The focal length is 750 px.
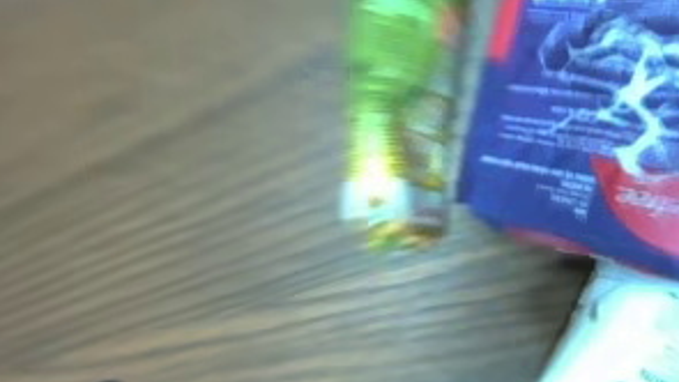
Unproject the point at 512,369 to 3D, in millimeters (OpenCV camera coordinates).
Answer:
(79, 80, 340)

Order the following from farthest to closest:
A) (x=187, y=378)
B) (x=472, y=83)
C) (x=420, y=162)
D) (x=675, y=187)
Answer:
1. (x=187, y=378)
2. (x=472, y=83)
3. (x=420, y=162)
4. (x=675, y=187)

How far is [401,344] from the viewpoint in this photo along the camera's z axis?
0.351 metres

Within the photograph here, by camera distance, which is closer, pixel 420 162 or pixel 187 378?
pixel 420 162

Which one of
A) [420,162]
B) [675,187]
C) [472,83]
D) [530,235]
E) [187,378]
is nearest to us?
[675,187]

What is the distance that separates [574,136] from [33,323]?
0.288 meters

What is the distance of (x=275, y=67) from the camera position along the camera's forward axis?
360mm

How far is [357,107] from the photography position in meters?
0.288

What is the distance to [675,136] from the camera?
0.782 feet

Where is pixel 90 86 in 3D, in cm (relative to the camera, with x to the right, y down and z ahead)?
(-12.6, -5.4, 38.2)

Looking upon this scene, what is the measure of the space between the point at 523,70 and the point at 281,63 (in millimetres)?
128

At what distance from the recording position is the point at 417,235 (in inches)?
11.73

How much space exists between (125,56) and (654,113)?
0.837 feet

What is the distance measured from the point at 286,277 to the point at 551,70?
0.535 feet

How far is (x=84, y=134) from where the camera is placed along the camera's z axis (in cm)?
38.3

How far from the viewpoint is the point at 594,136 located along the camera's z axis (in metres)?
0.253

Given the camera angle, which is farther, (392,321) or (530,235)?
(392,321)

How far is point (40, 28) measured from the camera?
0.387 m

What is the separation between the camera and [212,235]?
1.212 feet

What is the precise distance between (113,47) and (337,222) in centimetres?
14.5

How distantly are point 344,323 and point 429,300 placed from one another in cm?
4.2

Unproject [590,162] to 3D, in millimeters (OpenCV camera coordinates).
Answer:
(87, -10, 254)

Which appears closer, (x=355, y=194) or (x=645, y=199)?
(x=645, y=199)
